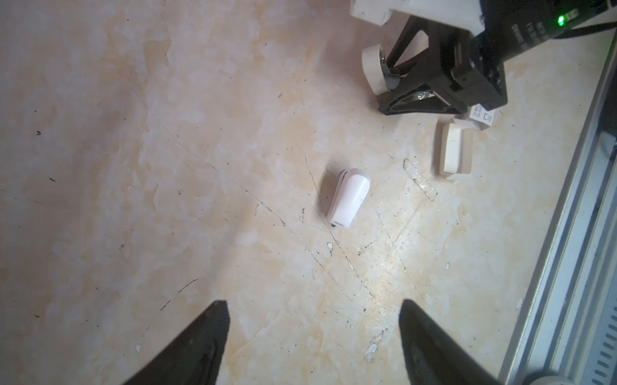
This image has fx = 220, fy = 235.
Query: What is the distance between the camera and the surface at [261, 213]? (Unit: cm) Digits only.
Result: 24.3
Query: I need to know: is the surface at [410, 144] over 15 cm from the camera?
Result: Yes
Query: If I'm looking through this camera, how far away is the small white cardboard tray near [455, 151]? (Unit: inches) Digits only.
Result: 10.4
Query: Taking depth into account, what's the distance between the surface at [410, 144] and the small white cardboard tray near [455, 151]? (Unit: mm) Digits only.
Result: 57
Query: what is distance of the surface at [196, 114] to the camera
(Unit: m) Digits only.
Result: 0.241
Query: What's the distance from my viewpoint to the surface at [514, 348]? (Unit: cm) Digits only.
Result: 26.2
